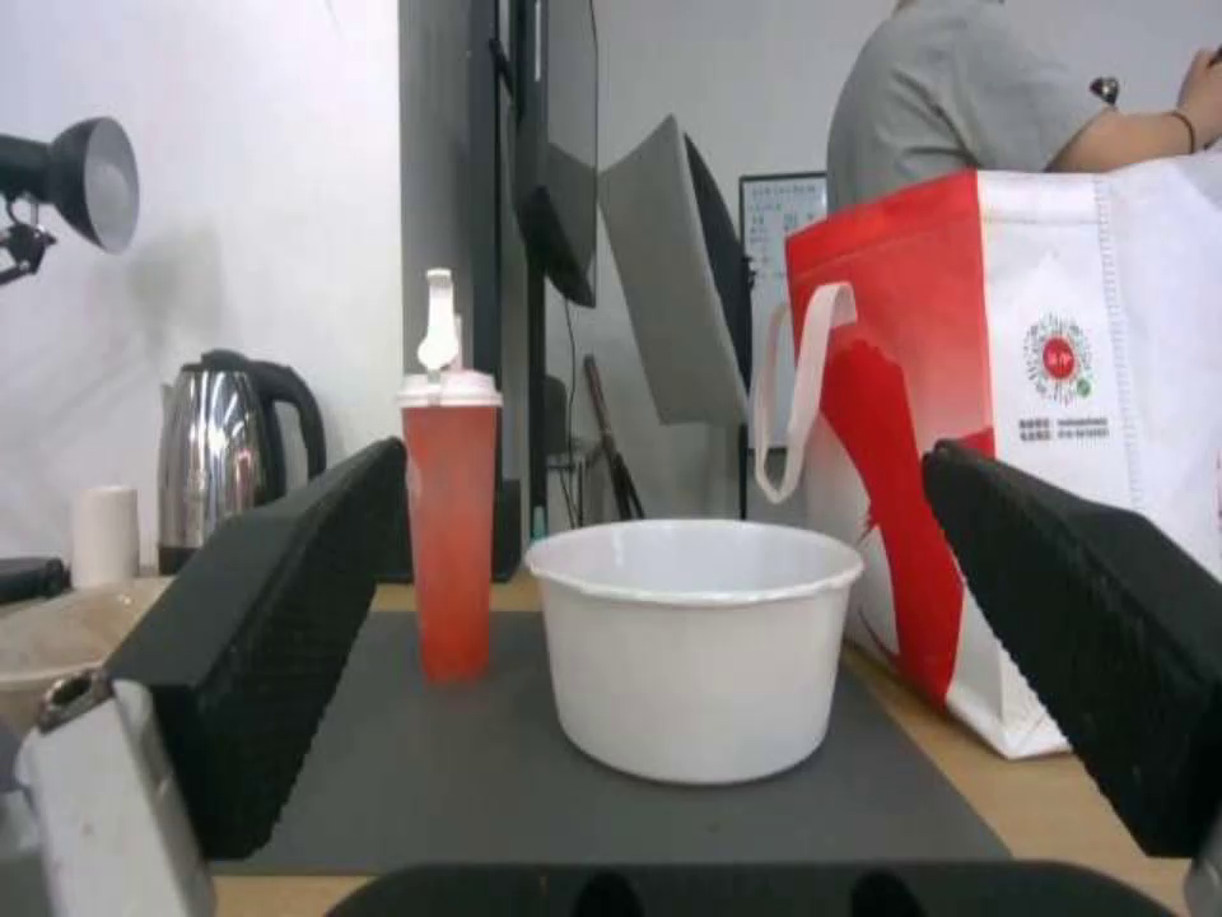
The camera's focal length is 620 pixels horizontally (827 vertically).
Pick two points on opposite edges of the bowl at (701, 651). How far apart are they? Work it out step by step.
True size ~ 17.3 cm
Opposite edges: (547, 651), (839, 651)
Size in the image = 839 - 547 = 292 px
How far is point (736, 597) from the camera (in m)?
0.304
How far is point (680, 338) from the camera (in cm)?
197.6
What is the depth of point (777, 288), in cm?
281.0
